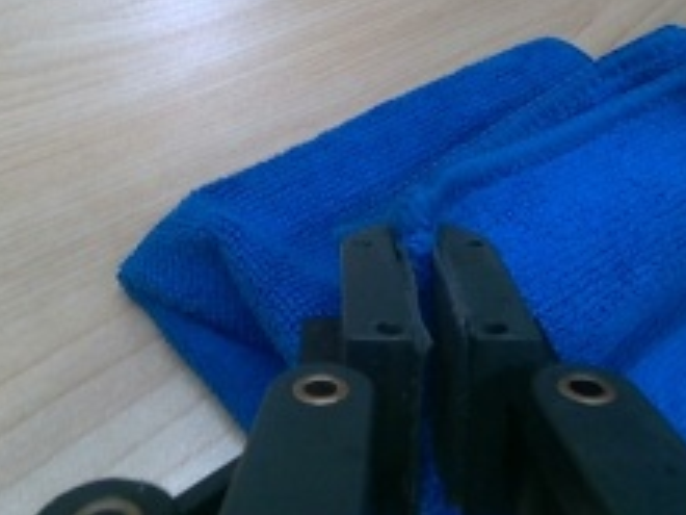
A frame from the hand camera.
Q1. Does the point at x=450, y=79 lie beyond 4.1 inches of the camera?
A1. Yes.

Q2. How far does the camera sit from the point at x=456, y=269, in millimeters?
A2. Somewhere near 92 millimeters.

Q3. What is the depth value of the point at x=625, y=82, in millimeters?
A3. Roughly 159 millimeters.

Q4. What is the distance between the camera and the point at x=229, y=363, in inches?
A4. Estimated at 5.9 inches.

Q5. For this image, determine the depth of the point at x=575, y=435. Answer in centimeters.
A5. Close to 6.3 centimeters.

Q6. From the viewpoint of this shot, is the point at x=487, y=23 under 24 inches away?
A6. Yes.

